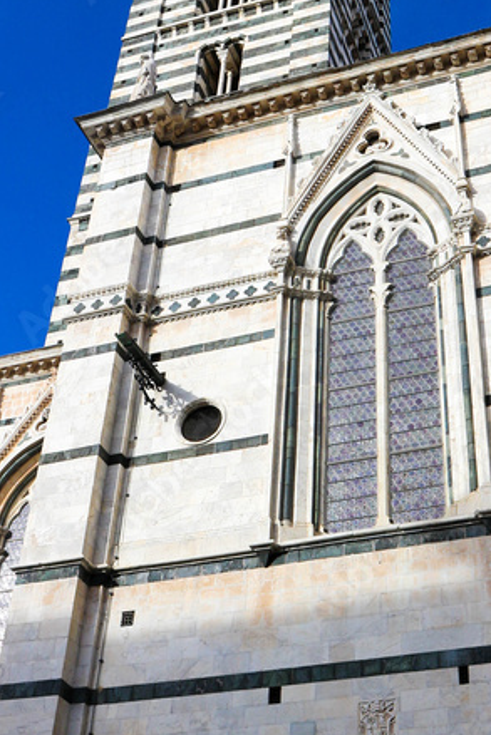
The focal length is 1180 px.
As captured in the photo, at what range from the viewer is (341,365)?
14.6 metres

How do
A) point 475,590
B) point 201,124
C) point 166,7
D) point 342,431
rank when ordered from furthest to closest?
1. point 166,7
2. point 201,124
3. point 342,431
4. point 475,590

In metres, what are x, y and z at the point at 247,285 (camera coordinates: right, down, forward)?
(0.02, -1.09, 15.52)

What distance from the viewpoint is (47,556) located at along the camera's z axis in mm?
13870

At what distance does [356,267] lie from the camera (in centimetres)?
1530

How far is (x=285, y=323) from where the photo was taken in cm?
1485

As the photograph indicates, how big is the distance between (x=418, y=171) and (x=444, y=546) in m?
5.34

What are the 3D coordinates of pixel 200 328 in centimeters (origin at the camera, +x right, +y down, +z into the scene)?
(-59, -52, 1552)

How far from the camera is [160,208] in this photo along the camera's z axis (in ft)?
55.8

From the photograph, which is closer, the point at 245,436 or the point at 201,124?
the point at 245,436

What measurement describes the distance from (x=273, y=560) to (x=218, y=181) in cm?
614

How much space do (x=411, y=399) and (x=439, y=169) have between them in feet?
10.5

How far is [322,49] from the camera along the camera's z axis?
23852 millimetres

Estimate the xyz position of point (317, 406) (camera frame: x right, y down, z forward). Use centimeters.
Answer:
(87, 45, 1424)

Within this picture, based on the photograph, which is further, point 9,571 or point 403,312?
point 9,571

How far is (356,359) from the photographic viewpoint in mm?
14605

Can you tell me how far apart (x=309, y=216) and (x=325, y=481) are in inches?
152

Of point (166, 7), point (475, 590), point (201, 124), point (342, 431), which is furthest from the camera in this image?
point (166, 7)

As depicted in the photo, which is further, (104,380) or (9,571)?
(9,571)

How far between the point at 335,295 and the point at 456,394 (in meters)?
2.49

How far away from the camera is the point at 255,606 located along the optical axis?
1289cm

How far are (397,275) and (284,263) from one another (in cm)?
148

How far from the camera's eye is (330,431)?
14.2 m
